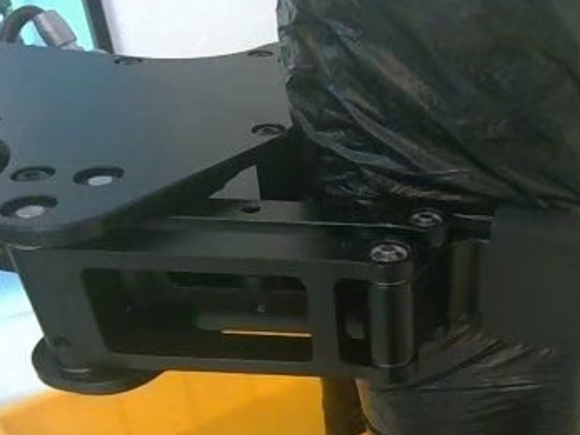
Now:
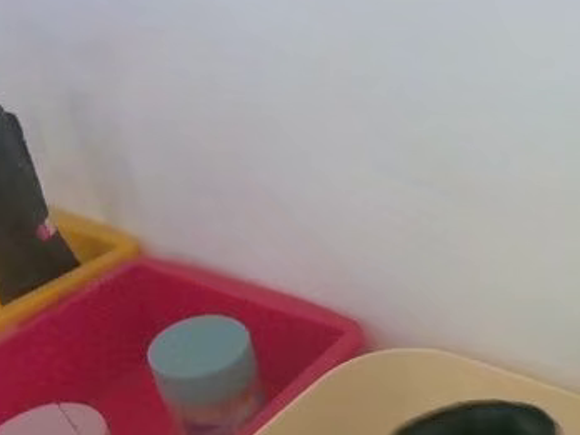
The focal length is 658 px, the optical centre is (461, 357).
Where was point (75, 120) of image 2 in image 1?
hidden
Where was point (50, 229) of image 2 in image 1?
hidden
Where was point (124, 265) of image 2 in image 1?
hidden
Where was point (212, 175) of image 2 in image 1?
hidden
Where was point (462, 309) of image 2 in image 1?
out of view
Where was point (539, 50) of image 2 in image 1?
out of view
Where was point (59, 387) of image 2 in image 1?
out of view
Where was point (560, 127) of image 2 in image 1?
out of view
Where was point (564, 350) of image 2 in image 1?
out of view
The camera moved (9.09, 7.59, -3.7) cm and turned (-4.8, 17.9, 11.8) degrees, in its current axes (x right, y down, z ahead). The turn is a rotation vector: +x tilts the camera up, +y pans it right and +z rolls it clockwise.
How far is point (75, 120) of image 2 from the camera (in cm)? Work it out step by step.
Match in image 1: hidden, so can't triangulate
Depth by eye ≈ 40.2 cm
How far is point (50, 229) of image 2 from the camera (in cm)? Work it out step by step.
Match in image 1: hidden, so can't triangulate
Depth by eye ≈ 39.5 cm
